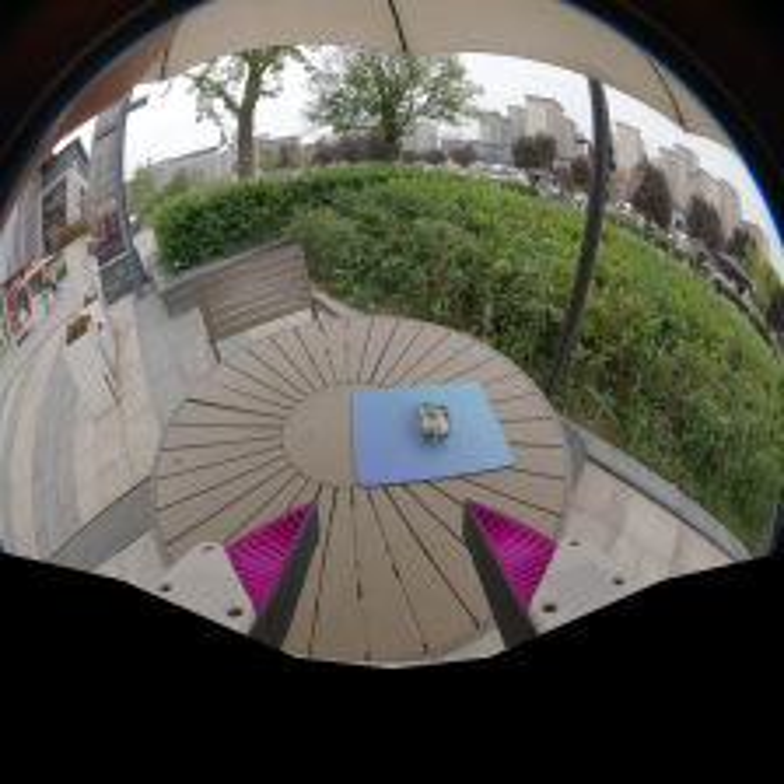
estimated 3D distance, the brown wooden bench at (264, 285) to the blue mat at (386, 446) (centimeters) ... 94.2
